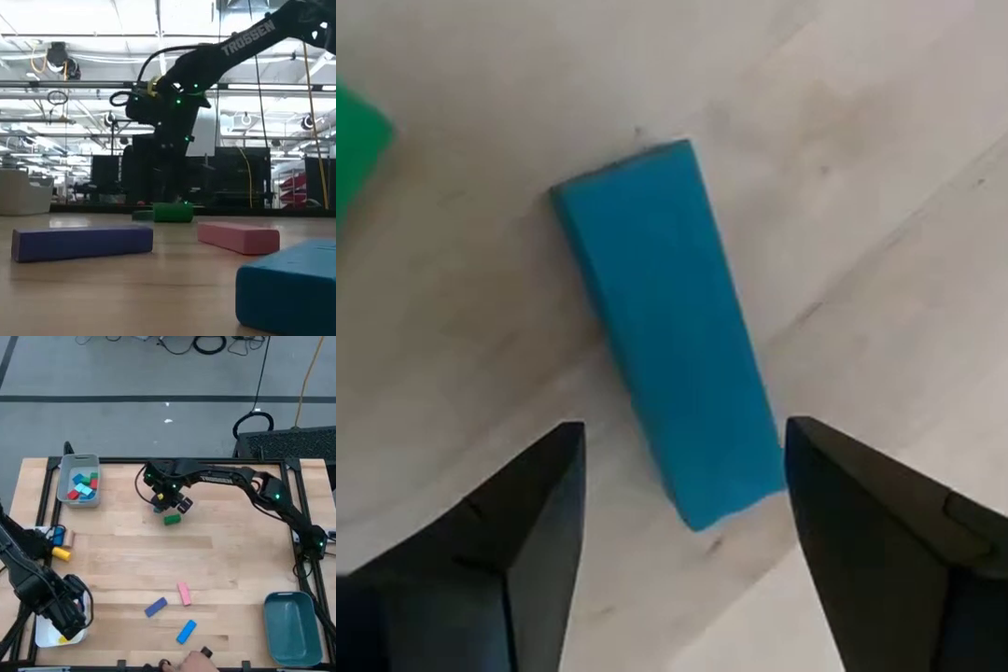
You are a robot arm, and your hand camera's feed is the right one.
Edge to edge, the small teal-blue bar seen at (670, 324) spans 1 inch.
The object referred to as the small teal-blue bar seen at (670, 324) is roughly 3 inches long.
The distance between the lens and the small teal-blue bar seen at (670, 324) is 4 inches.
